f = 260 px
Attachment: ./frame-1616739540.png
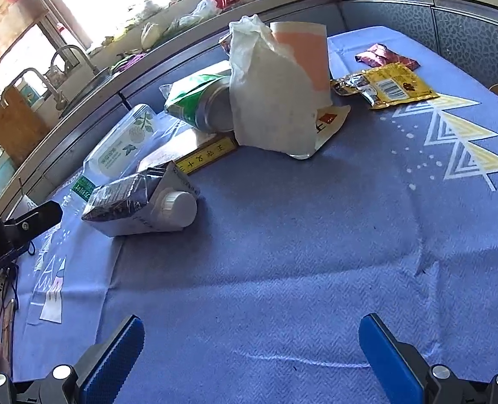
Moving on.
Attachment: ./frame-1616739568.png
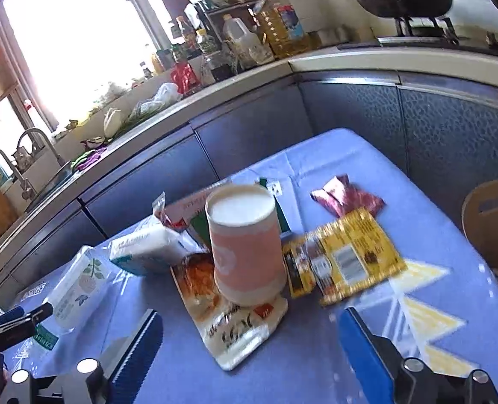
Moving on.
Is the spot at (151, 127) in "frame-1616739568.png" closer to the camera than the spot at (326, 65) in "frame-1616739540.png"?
no

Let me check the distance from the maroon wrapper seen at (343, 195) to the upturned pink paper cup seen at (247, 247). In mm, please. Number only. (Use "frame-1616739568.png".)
135

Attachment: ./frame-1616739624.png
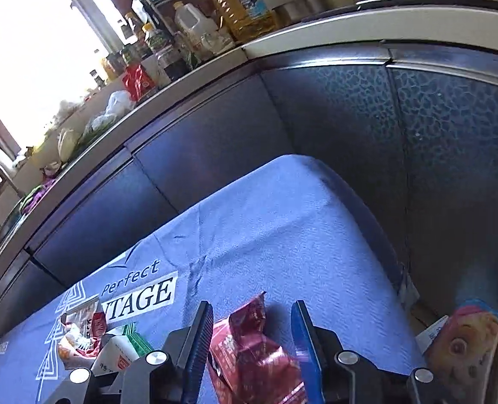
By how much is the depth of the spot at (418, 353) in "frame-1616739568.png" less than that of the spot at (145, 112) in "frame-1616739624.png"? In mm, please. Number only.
409

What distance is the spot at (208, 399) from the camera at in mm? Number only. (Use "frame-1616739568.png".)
163

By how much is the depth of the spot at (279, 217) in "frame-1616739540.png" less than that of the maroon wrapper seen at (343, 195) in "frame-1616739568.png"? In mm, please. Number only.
82

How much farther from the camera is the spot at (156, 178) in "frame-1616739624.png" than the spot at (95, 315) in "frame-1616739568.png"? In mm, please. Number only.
306

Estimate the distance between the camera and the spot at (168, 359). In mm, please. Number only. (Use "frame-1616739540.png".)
148

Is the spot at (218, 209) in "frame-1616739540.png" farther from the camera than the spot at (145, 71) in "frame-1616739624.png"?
no

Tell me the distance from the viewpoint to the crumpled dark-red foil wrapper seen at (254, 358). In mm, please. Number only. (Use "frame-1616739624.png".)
116

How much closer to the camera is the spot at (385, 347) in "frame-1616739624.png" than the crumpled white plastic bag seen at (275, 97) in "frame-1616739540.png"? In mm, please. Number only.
91

